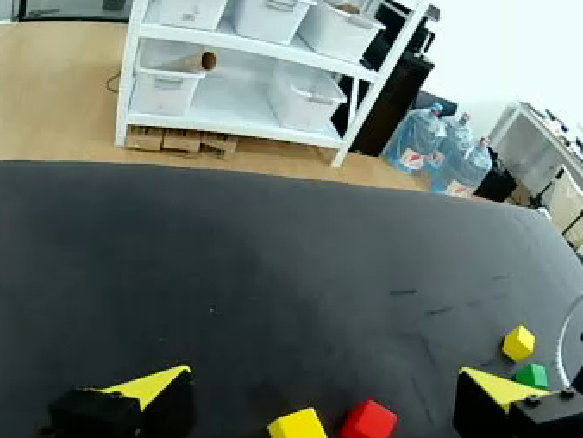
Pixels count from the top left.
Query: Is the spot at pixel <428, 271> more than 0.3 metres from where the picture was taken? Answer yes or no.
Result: Yes
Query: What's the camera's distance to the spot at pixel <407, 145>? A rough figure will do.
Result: Around 2.1 metres
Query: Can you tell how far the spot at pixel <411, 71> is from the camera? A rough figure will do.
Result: Around 1.7 metres
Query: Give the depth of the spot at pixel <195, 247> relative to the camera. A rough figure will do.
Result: Around 0.3 metres
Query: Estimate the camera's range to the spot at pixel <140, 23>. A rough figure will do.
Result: Around 1.1 metres
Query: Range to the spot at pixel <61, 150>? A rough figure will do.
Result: Around 1.4 metres
